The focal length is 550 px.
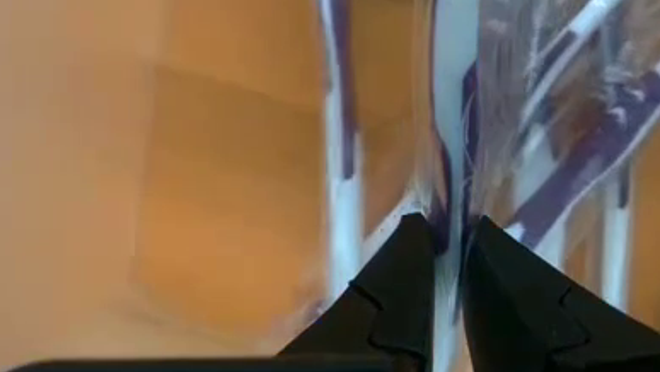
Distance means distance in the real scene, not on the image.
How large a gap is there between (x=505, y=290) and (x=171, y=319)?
0.519ft

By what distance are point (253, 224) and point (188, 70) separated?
5.1 cm

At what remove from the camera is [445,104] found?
123mm

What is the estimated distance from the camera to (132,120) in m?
0.175

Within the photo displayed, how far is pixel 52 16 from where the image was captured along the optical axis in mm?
166

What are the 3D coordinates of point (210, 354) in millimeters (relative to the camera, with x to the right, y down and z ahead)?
(-41, 59, 209)

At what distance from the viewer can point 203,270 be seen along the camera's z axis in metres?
0.193

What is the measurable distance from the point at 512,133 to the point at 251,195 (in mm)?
84

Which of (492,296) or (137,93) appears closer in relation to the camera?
(492,296)

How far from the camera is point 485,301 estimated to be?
0.268ft

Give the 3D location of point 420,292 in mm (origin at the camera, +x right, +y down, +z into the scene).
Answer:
(12, 14, 73)

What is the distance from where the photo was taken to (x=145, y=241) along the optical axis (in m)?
0.193

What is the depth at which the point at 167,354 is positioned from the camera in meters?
0.214

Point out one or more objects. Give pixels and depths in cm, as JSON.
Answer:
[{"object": "plastic wrap", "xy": [546, 50], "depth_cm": 12.0}]

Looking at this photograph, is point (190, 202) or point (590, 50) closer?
point (590, 50)

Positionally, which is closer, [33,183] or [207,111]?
[207,111]

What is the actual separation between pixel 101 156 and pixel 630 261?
16.1 centimetres

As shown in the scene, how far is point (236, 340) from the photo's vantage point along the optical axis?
0.667ft
